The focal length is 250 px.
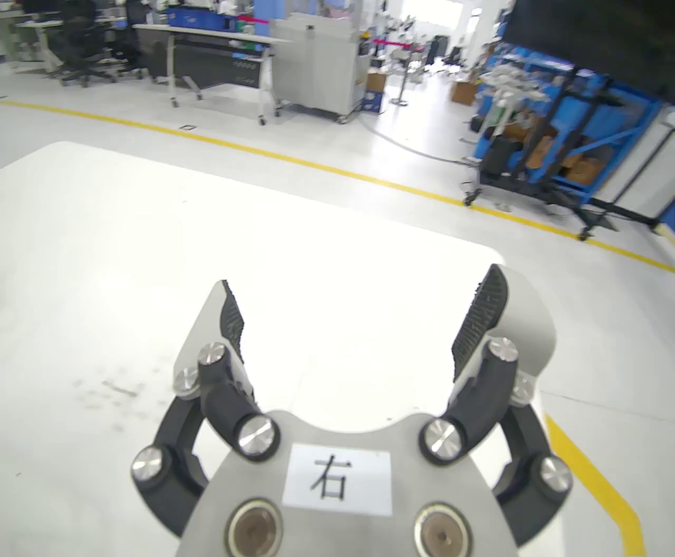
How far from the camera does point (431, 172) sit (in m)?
2.299

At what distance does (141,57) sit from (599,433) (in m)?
6.041

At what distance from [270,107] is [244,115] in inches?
17.87

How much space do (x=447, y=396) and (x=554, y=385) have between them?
3.619ft

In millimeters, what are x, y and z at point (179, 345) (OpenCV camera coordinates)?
(-182, 88, 268)

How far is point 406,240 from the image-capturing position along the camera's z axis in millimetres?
441

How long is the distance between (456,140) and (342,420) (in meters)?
3.491

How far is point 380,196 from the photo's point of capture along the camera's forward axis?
191.2 centimetres

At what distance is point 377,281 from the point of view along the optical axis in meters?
0.368

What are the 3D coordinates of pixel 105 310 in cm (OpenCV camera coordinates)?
(-28.5, 5.5, 28.1)

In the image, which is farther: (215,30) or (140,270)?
(215,30)

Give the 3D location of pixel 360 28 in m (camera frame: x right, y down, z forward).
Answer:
(0.149, -2.365, 2.439)

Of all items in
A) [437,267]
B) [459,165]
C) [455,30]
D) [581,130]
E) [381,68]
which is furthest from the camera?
[455,30]

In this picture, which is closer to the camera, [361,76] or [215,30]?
[215,30]

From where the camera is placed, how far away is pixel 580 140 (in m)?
1.946

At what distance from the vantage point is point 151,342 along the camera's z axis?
0.869ft

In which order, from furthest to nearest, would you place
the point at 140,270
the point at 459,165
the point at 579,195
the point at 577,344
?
the point at 459,165, the point at 579,195, the point at 577,344, the point at 140,270

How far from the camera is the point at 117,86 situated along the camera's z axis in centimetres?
314.4

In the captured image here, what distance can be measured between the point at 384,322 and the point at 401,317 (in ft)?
0.081

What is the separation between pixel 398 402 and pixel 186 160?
2.363m

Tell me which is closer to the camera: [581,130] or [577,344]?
[577,344]

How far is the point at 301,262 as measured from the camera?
0.373 meters

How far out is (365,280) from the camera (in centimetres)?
36.7
